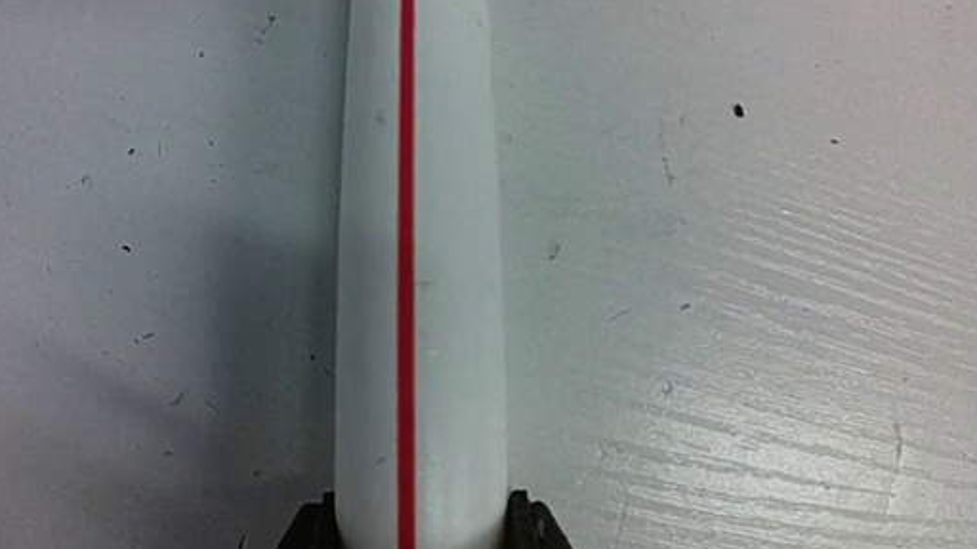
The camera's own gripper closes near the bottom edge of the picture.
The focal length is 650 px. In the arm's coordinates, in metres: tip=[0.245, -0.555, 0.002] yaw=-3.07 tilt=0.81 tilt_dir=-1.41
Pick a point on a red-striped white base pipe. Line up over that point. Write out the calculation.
Red-striped white base pipe: at (411, 132)
Where the gripper would land: (434, 526)
Offset right in the picture ≈ -0.003 m
Offset up in the picture ≈ 0.067 m
Picture right, in the arm's axes = (cos(yaw), sin(yaw)) = (cos(-3.07), sin(-3.07)) = (-0.997, -0.072)
Picture up, in the arm's axes = (-sin(yaw), cos(yaw)) = (0.072, -0.997)
Move = offset right × picture right + offset up × picture up = -0.003 × (-0.997, -0.072) + 0.067 × (0.072, -0.997) = (0.008, -0.067) m
Target = tip + move = (0.245, -0.555) + (0.008, -0.067) = (0.253, -0.622) m
Length of the move = √(0.008² + (-0.067)²) = 0.067 m
Lined up already (within 0.02 m)? 0.067 ≥ 0.02, so no
